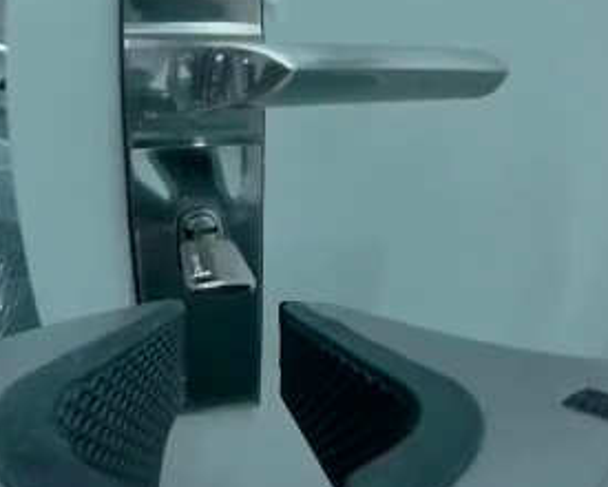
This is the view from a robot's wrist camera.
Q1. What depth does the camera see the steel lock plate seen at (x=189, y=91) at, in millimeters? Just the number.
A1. 116

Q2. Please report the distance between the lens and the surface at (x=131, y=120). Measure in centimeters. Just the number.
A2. 10.8

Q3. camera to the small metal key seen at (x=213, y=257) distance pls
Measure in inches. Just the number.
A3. 5.5

